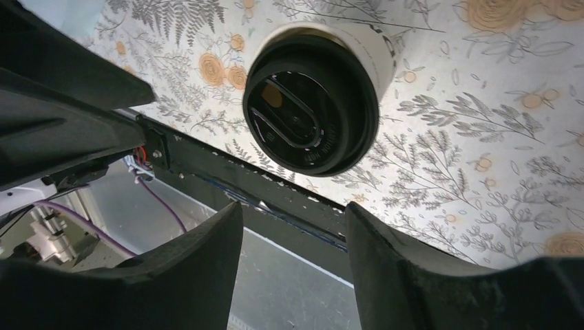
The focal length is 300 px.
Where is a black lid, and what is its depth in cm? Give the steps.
Location: (310, 110)
Edges: (282, 40), (339, 172)
Span in the image = √((339 - 282)² + (172 - 40)²) = 144 px
Actual span ≈ 8.4 cm
Distance = focal length · actual span / span in the image = 300 · 8.4 / 144 = 17.5 cm
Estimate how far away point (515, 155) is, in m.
0.242
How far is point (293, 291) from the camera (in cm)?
51.6
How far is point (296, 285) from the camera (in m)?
0.502
